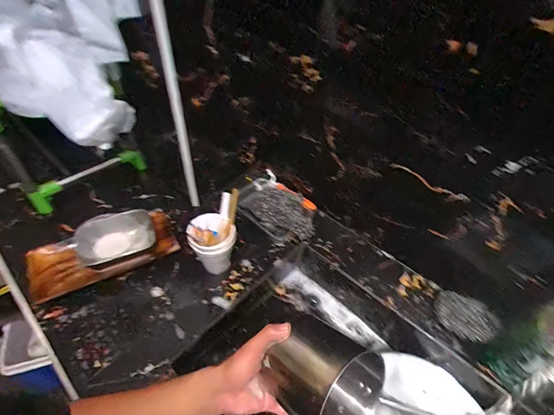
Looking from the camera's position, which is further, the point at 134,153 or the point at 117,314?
the point at 134,153

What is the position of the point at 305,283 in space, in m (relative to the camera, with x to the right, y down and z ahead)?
(0.066, 0.177, 0.706)

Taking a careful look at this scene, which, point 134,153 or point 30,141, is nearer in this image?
point 30,141

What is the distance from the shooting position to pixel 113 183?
73.3 cm

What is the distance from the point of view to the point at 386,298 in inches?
23.23

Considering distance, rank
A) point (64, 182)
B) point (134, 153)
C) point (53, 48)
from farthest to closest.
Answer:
point (134, 153) > point (64, 182) > point (53, 48)

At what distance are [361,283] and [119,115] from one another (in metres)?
0.535

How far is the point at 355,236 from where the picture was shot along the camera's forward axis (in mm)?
661

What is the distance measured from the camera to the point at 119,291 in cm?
55.1

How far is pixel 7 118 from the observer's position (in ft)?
1.609

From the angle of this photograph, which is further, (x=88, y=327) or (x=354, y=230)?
(x=354, y=230)

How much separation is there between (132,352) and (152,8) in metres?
0.529

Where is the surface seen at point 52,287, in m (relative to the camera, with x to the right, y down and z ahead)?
(-0.401, 0.143, 0.538)

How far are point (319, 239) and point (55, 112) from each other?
1.731ft

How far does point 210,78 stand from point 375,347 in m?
0.625

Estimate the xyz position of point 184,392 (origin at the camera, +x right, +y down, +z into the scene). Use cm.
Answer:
(-11.3, 22.7, 37.0)

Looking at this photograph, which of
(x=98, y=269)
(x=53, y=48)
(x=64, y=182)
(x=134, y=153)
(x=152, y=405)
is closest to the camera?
(x=152, y=405)

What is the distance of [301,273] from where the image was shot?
702mm

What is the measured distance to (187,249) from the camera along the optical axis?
23.99 inches

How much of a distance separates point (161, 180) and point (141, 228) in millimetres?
233

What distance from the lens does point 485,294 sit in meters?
0.534

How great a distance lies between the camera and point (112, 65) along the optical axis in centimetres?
44.0

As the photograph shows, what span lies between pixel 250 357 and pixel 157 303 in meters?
0.244
